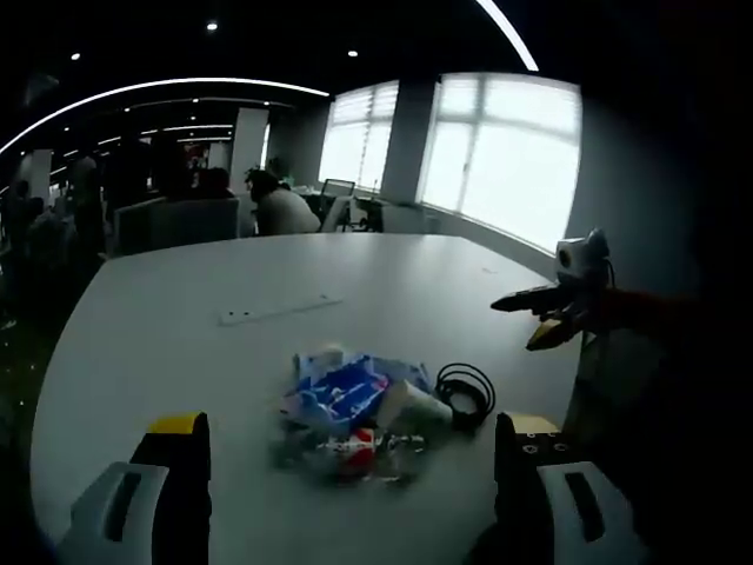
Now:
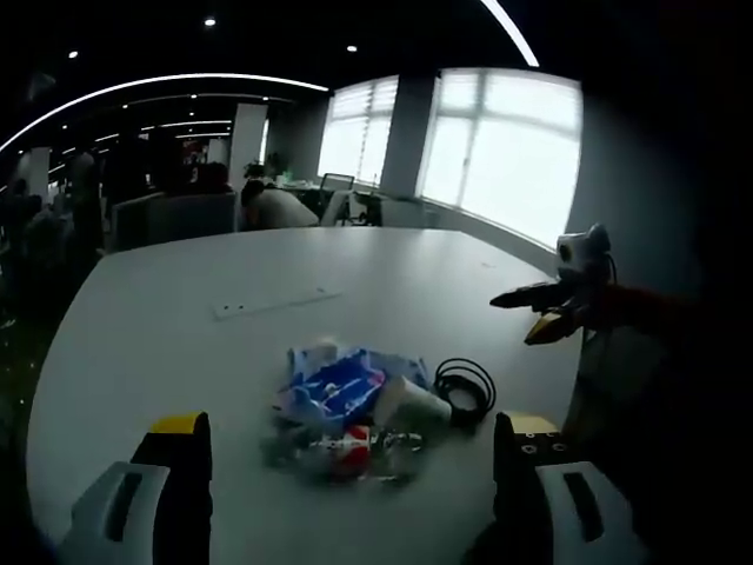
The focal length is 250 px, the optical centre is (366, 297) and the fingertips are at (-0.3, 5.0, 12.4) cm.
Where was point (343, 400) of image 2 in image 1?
[349, 404]
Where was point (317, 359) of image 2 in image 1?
[323, 365]
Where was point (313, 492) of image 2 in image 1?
[318, 493]
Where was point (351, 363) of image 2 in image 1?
[355, 368]
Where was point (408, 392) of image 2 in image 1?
[411, 396]
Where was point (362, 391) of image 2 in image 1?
[367, 395]
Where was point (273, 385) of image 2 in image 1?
[279, 389]
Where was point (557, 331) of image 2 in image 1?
[557, 337]
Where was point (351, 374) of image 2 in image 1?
[355, 379]
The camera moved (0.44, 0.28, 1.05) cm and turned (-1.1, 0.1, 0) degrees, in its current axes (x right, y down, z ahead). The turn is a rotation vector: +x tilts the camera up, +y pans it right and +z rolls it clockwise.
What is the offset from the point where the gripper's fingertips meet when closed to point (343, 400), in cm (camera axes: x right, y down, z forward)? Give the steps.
Same point in image 1: (349, 404)
Lens distortion: small
Corrected for the turn = (349, 404) rotated by (1.1, -0.1, 0) degrees = (349, 398)
Shift in x = 349 - 343 = 6 px, too small to triangulate
Depth by eye ~ 24.8 cm
Right of the camera ~ -2.4 cm
Down from the camera ~ 11.0 cm
Offset = (right, down, depth) - fingertips = (-2.4, 11.0, 24.8) - (-0.3, 5.0, 12.4) = (-2.1, 6.0, 12.4) cm
If I closed now, would that point be between the fingertips? no
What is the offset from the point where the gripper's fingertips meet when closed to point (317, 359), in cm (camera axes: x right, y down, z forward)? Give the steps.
Same point in image 1: (323, 365)
Lens distortion: small
Corrected for the turn = (323, 365) rotated by (1.1, -0.1, 0) degrees = (323, 360)
Shift in x = 323 - 317 = 6 px, too small to triangulate
Depth by eye ~ 36.8 cm
Right of the camera ~ -7.6 cm
Down from the camera ~ 9.5 cm
Offset = (right, down, depth) - fingertips = (-7.6, 9.5, 36.8) - (-0.3, 5.0, 12.4) = (-7.3, 4.5, 24.4) cm
If I closed now, would that point be between the fingertips? no
